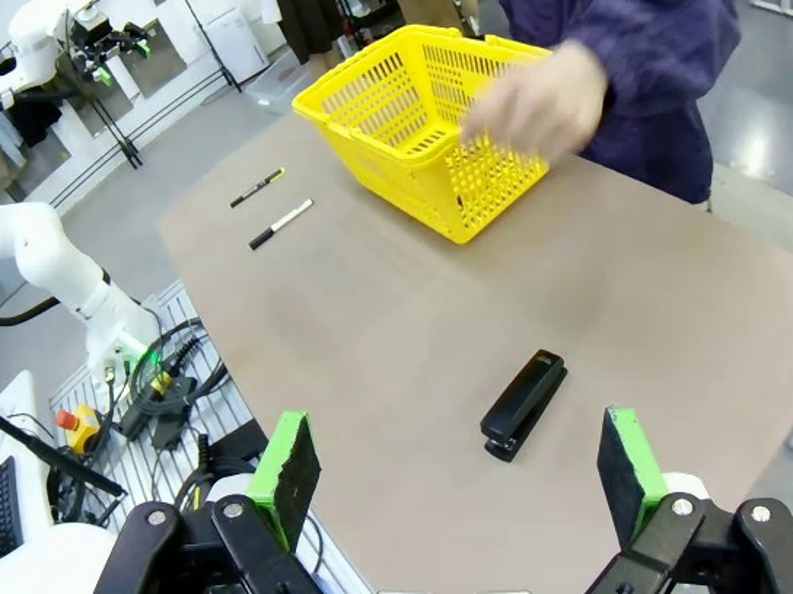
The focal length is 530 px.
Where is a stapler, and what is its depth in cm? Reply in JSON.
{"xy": [522, 405], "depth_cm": 50.0}
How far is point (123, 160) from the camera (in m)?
3.73
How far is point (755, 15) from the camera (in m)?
2.61
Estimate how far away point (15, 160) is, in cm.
305.6
